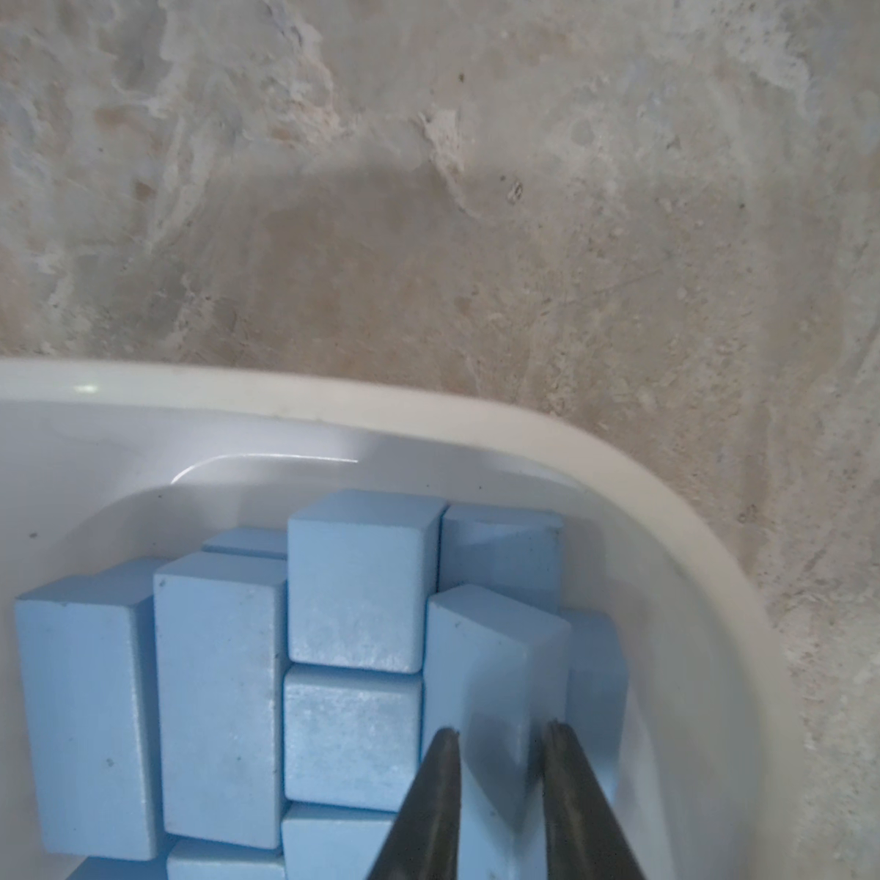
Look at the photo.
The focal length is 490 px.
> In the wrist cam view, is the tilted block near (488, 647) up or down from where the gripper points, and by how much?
up: 1.6 cm
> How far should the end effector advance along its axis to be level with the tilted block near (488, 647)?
0.9 cm
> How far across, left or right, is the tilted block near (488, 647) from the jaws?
left: 0.3 cm
